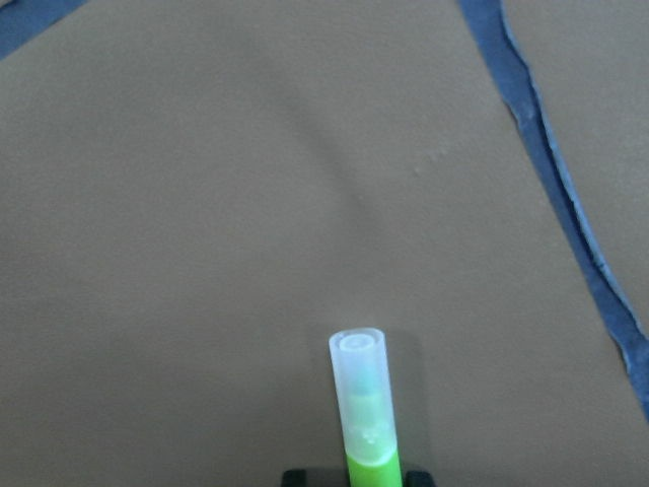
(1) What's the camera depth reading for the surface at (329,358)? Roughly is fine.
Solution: approximately 141 mm
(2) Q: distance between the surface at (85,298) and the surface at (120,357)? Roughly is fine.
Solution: approximately 20 mm
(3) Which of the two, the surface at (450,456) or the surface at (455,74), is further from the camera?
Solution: the surface at (450,456)
